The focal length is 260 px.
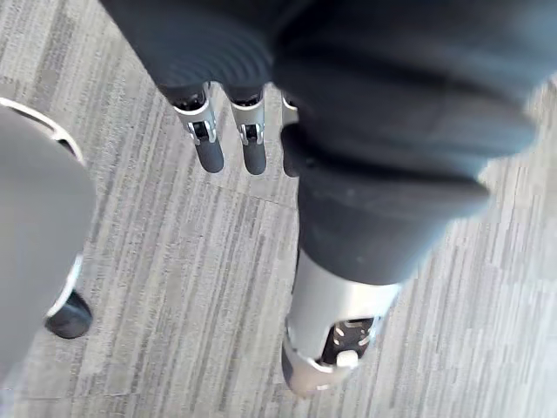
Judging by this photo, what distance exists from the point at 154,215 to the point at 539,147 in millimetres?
1800

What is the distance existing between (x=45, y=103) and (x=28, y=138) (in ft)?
1.399

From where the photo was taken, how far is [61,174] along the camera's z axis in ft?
0.499

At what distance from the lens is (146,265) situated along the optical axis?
0.524 metres

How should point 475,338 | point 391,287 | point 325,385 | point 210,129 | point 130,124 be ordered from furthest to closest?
1. point 475,338
2. point 130,124
3. point 210,129
4. point 325,385
5. point 391,287

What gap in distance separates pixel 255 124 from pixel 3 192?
0.119 meters

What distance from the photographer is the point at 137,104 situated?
0.498 m

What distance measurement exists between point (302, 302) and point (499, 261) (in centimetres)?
151.6

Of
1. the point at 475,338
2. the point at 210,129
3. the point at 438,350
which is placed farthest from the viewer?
the point at 475,338

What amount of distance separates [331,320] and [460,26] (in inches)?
2.37

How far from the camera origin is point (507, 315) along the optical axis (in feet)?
4.214

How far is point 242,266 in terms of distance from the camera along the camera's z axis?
62.0 centimetres

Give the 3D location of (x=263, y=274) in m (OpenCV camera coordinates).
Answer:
(-0.057, 0.142, 0.647)

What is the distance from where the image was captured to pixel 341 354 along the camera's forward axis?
0.072 metres

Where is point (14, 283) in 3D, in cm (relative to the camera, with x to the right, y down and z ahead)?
(-13.0, 3.2, 12.5)

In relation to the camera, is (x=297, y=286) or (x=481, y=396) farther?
(x=481, y=396)

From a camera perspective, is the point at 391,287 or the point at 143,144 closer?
the point at 391,287

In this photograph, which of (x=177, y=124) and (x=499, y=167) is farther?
(x=499, y=167)

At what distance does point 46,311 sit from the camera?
0.521 feet

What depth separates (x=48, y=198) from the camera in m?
0.140

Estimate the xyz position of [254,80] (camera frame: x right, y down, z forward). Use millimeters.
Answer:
(-8, -33, 64)

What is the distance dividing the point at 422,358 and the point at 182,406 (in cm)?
84.0

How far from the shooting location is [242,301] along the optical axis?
0.626 m
